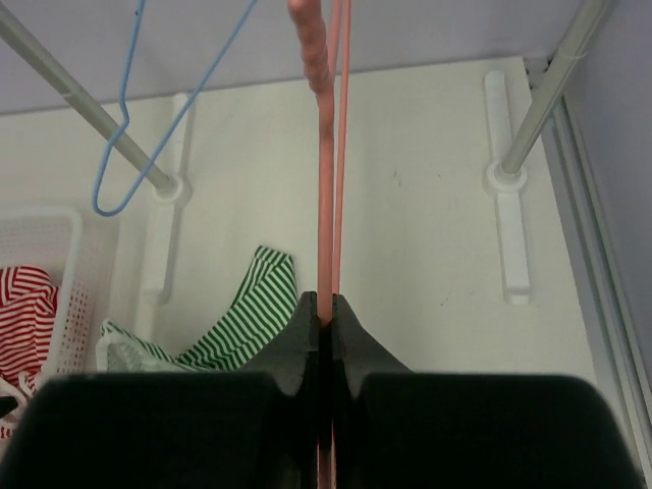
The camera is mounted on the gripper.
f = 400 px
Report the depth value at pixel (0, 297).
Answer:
Pixel (0, 297) sits about 0.551 m away.
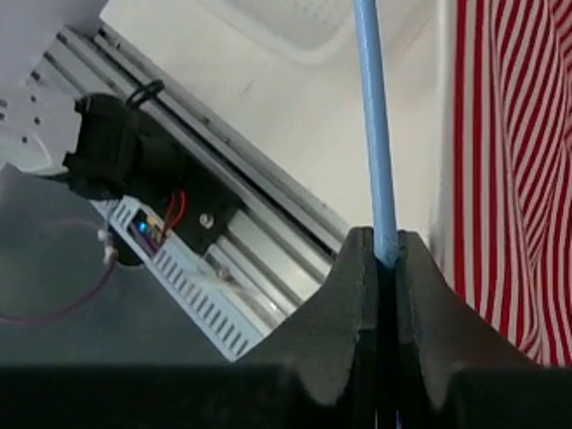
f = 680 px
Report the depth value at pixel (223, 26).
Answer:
Pixel (223, 26) sits about 0.745 m away.
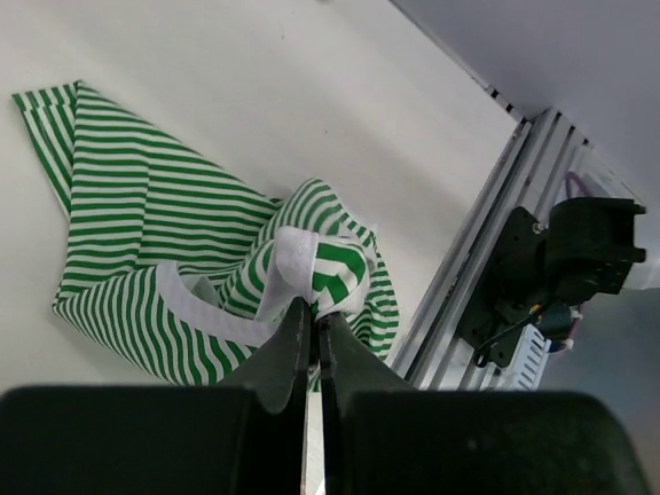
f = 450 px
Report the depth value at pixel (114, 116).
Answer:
Pixel (114, 116) sits about 0.372 m away.
